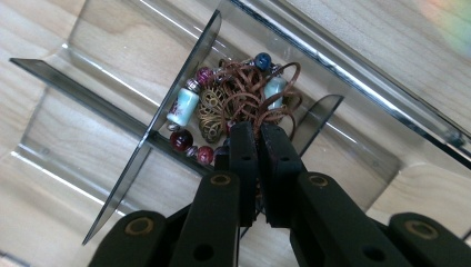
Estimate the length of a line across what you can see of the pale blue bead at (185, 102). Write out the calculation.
True size ≈ 1.5 cm
Edge pixels: (175, 123), (191, 91)
Apparent size = √((191 − 175)² + (123 − 91)²) = 36 px
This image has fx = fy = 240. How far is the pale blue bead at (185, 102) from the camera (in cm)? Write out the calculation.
Depth = focal length × true size ÷ apparent size = 240 × 1.5 ÷ 36 = 10.0 cm
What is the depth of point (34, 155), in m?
0.130
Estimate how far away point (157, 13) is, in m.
0.114
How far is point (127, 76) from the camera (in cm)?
12.0
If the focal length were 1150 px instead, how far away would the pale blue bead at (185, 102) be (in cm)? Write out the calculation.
Depth = focal length × true size ÷ apparent size = 1150 × 1.5 ÷ 36 = 47.9 cm
